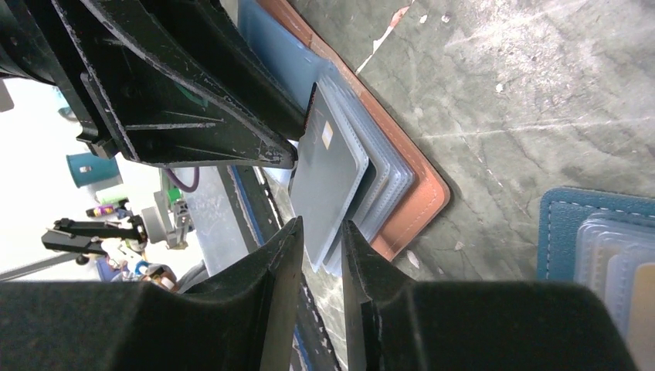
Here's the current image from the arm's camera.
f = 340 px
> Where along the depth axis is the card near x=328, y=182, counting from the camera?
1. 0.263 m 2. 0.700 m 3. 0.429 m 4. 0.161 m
4. 0.161 m
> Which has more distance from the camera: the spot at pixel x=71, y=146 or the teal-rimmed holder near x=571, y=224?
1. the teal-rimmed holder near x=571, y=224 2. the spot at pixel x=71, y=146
2. the spot at pixel x=71, y=146
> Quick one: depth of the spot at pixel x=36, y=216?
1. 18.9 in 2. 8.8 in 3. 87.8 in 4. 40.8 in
3. 87.8 in
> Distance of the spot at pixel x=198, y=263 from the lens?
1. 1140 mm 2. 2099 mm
1. 1140 mm
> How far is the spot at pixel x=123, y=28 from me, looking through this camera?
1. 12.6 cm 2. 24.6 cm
1. 12.6 cm
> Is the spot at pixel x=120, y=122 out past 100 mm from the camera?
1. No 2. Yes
2. Yes
